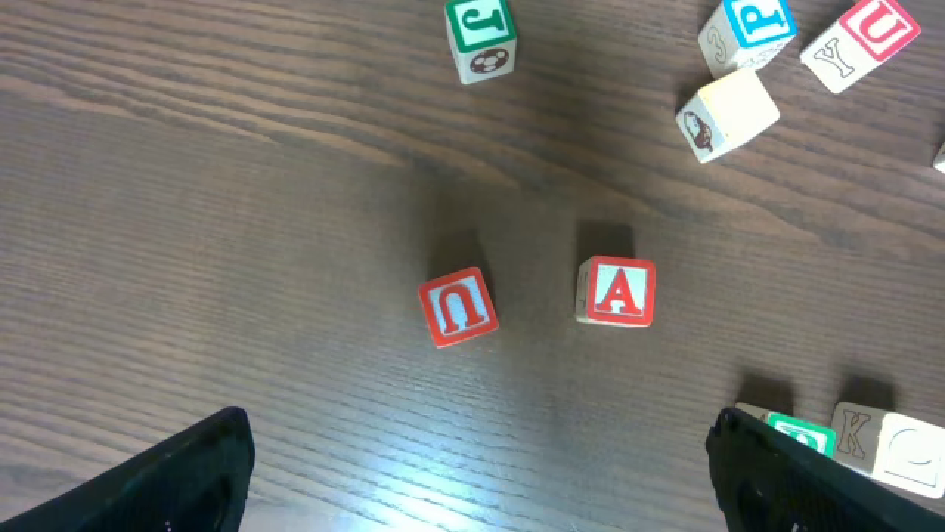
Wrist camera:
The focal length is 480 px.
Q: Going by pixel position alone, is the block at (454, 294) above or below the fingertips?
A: above
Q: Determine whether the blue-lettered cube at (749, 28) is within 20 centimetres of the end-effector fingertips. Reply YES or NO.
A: NO
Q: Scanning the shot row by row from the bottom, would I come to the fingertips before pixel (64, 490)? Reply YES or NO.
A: NO
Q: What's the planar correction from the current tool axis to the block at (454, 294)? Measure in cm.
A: left 0.9 centimetres, down 3.5 centimetres
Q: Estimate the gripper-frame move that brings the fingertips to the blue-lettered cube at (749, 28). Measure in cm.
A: right 13.4 centimetres, up 7.4 centimetres, forward 19.0 centimetres
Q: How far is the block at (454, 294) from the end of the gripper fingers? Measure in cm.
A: 12.5 centimetres
